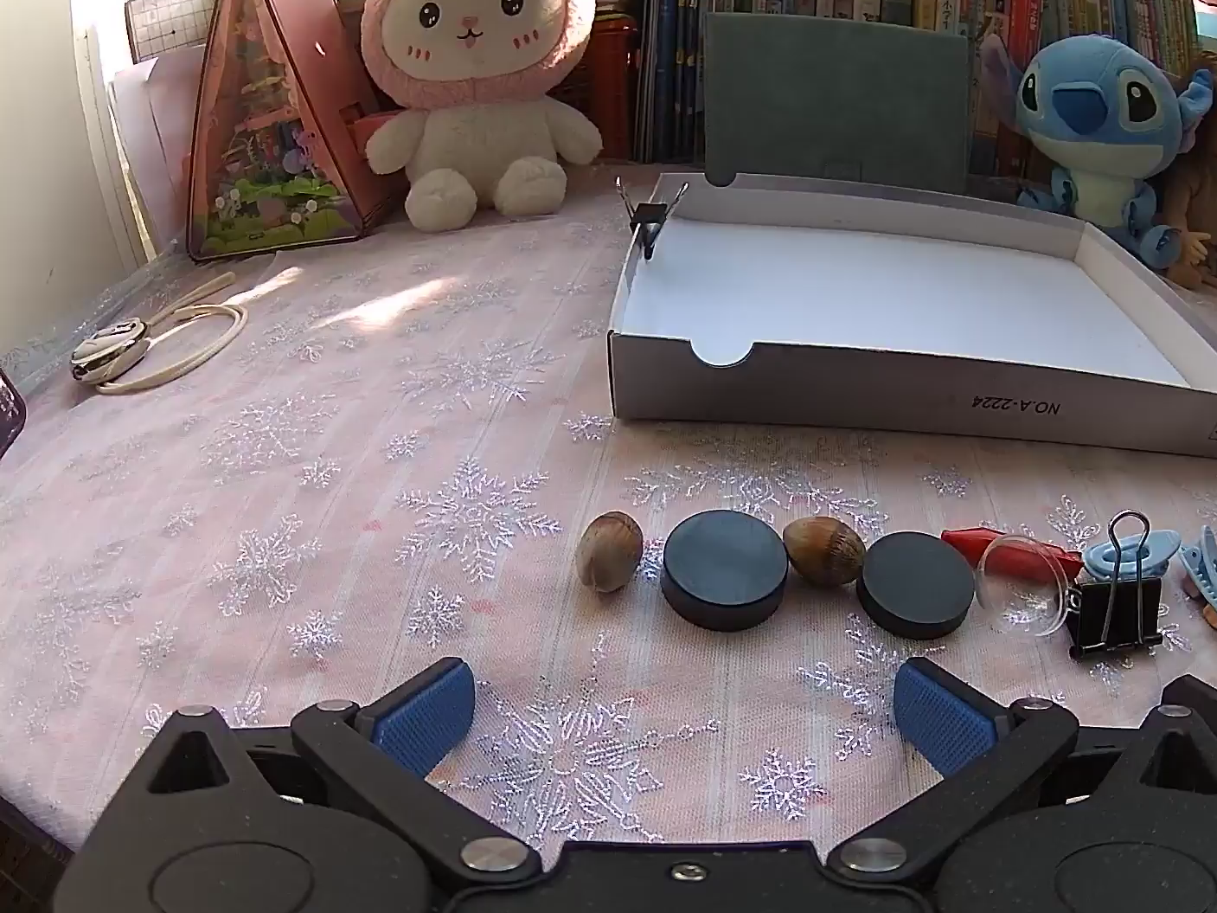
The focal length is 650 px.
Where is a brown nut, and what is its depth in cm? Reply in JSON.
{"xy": [823, 549], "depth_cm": 16.7}
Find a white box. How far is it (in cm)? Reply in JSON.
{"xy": [800, 303], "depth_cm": 29.7}
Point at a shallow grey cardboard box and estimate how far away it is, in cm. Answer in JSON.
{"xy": [795, 385], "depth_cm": 21.3}
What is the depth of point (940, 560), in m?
0.172
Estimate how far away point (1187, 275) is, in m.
0.384
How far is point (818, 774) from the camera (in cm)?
13.6
